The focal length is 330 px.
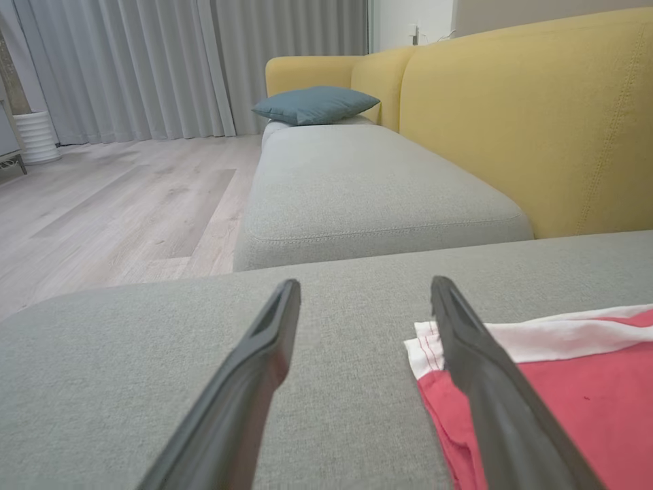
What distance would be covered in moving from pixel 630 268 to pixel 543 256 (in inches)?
3.47

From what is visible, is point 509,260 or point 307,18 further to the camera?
point 307,18

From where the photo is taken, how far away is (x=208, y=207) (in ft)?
5.512

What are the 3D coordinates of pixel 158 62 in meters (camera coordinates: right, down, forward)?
(-1.512, -1.652, 3.205)

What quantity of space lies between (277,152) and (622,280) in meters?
0.923

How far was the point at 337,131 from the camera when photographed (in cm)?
130.8

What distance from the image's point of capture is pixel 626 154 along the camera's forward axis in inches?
18.93

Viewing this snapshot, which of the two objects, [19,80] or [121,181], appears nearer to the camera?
[121,181]

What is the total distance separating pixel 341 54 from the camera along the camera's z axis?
3.320m

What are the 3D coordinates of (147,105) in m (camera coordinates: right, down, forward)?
(-1.679, -1.316, 3.352)

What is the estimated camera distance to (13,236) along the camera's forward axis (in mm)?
1492

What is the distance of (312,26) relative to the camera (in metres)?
3.200

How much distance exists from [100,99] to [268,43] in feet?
5.395

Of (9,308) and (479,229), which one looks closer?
(479,229)

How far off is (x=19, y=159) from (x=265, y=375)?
3220mm

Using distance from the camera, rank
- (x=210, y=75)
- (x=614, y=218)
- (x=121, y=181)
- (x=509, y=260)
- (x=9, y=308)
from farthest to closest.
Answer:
(x=210, y=75) → (x=121, y=181) → (x=9, y=308) → (x=614, y=218) → (x=509, y=260)

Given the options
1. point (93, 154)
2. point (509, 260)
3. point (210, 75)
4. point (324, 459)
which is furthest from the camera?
point (210, 75)

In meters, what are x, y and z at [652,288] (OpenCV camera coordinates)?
(0.322, 0.042, 0.285)

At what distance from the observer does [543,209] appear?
2.008 feet

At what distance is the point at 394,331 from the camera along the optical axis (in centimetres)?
26.7

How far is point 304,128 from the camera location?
4.648 ft

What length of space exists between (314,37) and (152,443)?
12.114ft

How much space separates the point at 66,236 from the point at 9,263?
0.218 metres
